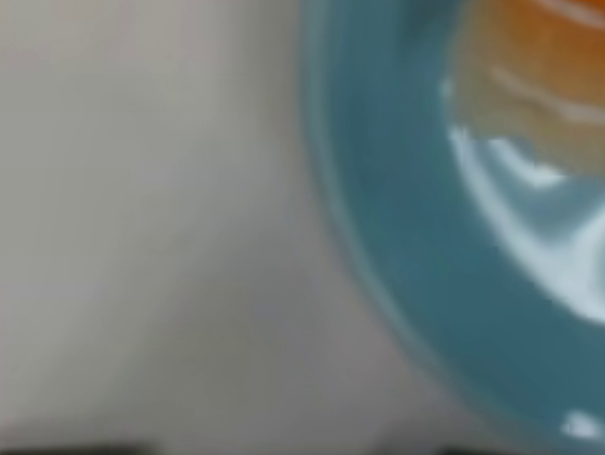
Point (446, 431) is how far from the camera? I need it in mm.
203
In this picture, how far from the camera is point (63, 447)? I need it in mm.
188
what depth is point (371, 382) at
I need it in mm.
196
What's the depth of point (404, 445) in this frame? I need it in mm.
202
